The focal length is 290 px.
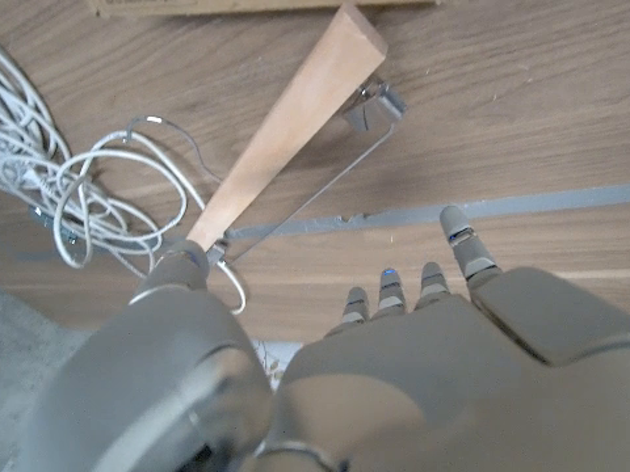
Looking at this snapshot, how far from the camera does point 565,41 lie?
0.575 ft

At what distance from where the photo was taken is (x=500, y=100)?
0.674ft

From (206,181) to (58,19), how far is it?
0.159m

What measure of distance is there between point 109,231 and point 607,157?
56.6 cm

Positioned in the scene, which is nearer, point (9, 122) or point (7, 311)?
point (9, 122)

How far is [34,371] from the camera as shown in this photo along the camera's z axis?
764 millimetres

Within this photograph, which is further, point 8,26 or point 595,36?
point 8,26

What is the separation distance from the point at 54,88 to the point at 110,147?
0.061 meters

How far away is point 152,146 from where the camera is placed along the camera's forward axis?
1.038 feet

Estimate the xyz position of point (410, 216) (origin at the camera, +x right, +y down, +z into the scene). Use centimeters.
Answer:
(9.9, -1.8, 29.6)

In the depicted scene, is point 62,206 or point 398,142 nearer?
point 398,142

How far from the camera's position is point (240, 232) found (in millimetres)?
380

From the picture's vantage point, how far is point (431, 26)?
0.625 feet

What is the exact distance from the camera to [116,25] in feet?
0.816

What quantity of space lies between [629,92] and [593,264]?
0.538 ft

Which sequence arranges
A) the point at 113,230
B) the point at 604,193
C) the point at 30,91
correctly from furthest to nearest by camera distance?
the point at 113,230, the point at 30,91, the point at 604,193

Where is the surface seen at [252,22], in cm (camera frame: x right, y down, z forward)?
(-4.4, -14.2, 21.9)

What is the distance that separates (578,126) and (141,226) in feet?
1.617

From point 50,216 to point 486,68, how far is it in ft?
1.877

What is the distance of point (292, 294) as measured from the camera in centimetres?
44.8

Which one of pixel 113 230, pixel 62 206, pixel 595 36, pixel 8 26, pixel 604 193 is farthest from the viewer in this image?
pixel 113 230

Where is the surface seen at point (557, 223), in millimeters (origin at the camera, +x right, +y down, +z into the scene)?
(226, -11, 256)

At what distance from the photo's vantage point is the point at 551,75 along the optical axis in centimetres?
18.8
